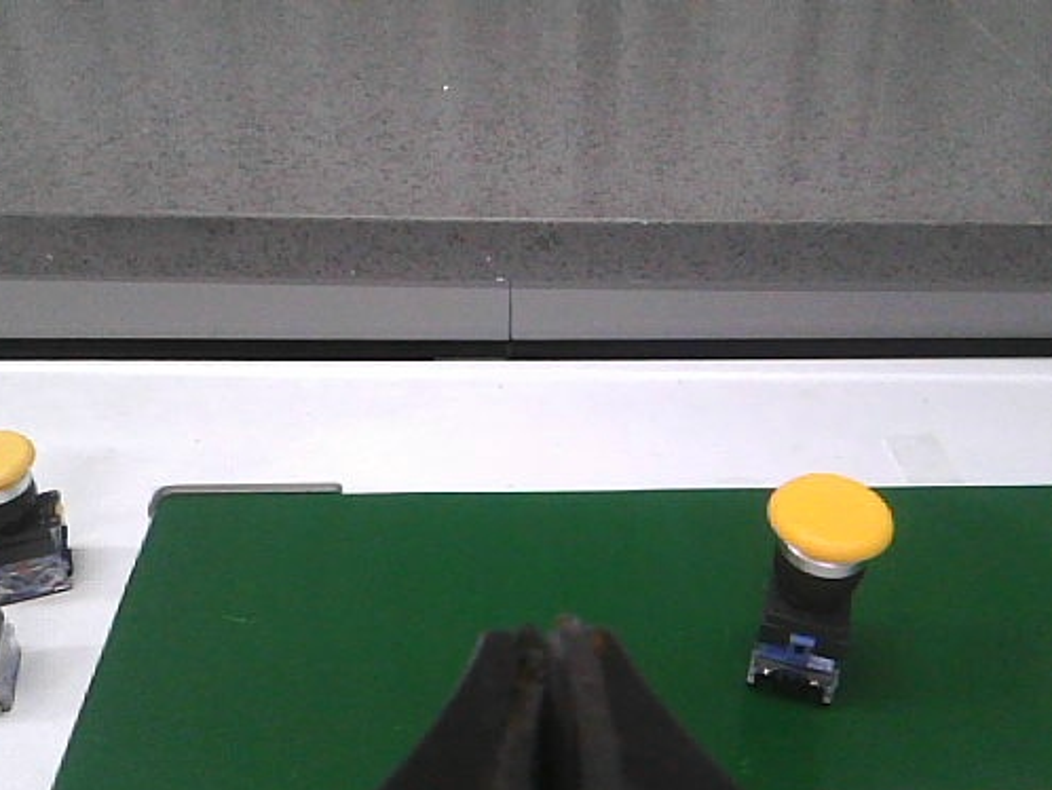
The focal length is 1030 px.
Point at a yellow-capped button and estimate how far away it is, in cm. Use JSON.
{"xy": [835, 518], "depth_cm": 33.5}
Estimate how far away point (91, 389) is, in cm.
60.0
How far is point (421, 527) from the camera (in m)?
0.42
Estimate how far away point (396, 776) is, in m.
0.08
